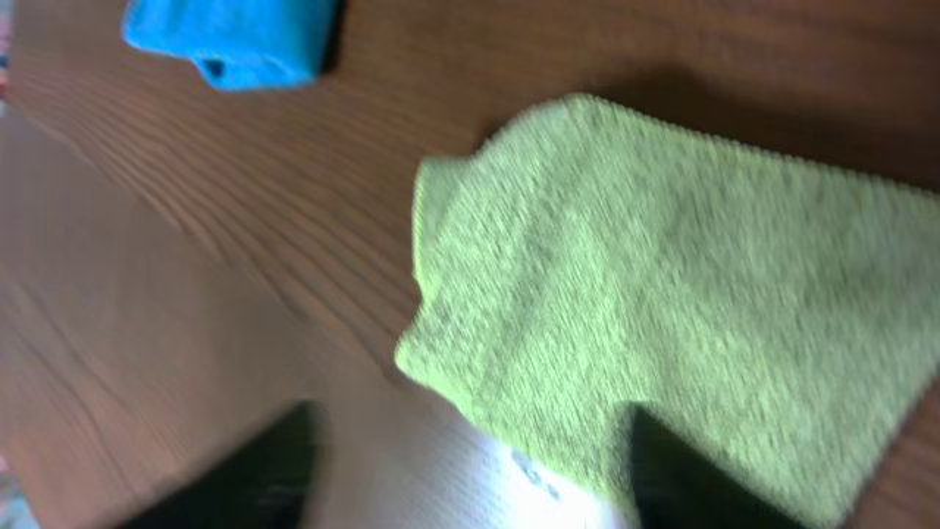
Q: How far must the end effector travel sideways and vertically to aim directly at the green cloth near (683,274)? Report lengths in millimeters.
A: right by 63 mm, then up by 11 mm
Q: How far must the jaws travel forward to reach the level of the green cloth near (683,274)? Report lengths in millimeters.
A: roughly 53 mm
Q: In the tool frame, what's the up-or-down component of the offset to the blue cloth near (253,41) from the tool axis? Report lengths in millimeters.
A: up by 73 mm
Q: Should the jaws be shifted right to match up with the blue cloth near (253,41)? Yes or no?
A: no
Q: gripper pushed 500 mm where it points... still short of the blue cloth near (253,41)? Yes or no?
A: no
